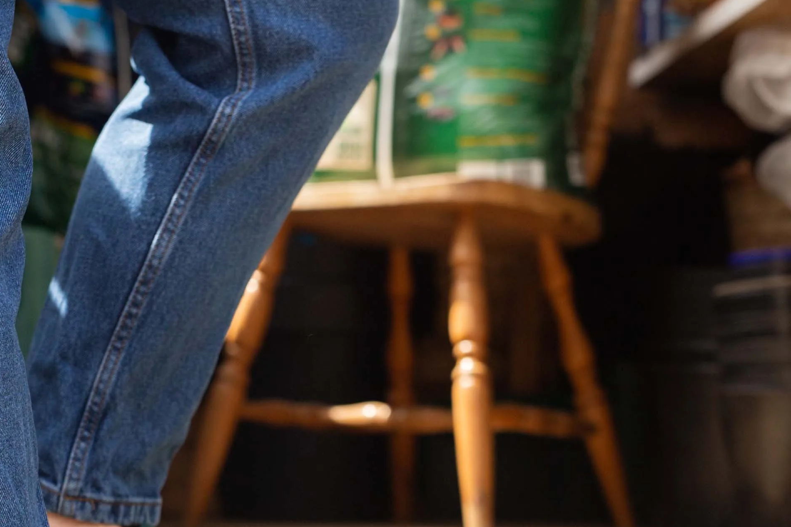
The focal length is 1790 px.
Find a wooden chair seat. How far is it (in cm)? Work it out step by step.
Pixel: (440, 211)
Endpoints: (295, 207), (601, 218)
Size in pixels = √((601 - 295)² + (218 - 207)²) = 306 px
Actual size ≈ 34.3 cm
Distance = focal length · actual size / size in pixels = 1790 · 34.3 / 306 = 200.6 cm
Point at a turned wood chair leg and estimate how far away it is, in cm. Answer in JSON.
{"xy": [471, 381], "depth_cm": 199.8}
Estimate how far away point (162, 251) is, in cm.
126.8
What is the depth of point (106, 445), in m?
1.29
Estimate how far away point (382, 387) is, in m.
2.48
